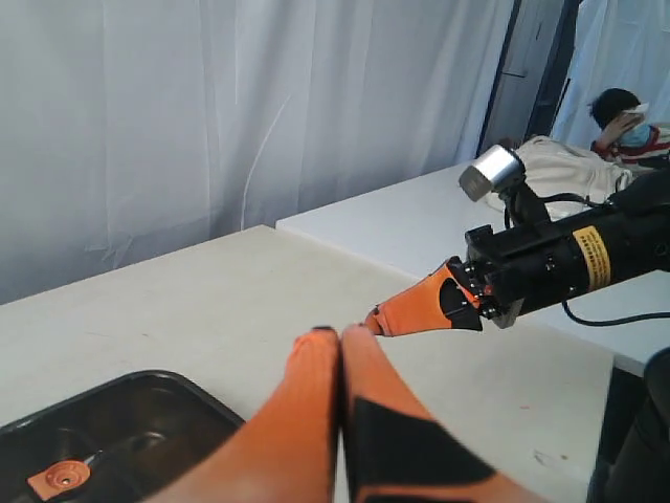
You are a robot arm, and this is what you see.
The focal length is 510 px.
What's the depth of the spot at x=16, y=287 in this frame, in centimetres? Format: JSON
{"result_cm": 75.2}
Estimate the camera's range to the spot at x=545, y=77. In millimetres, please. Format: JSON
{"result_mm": 3170}
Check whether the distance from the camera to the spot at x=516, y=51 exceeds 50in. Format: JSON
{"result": true}
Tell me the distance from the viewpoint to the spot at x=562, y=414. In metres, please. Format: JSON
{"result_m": 0.635}
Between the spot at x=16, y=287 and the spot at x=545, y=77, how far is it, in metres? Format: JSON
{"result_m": 3.151}
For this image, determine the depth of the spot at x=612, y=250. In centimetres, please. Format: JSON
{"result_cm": 42.8}
